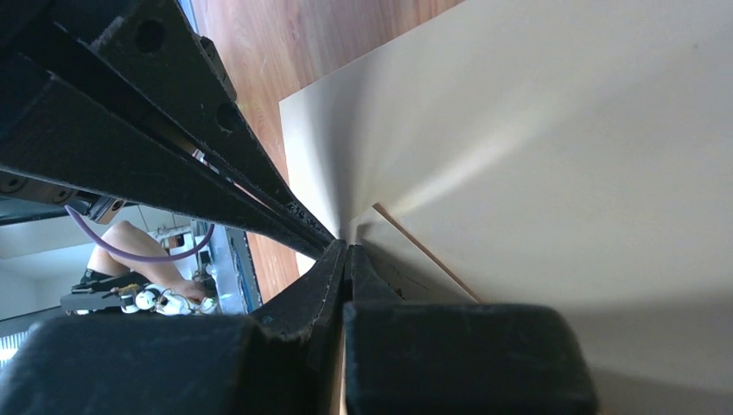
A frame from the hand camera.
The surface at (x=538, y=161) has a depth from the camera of 75 mm.
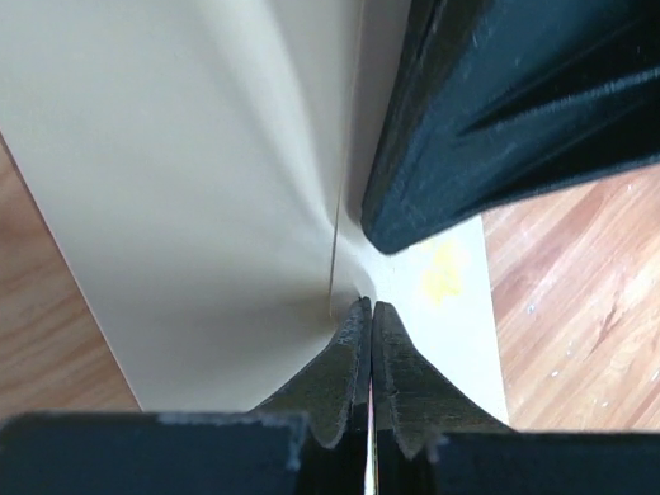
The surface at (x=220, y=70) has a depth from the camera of 118 mm.
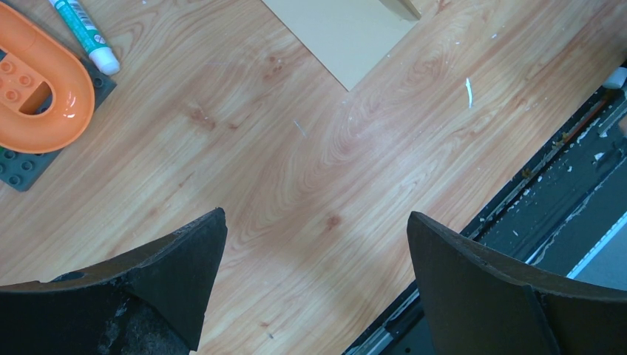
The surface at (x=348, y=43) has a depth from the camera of 330 mm.
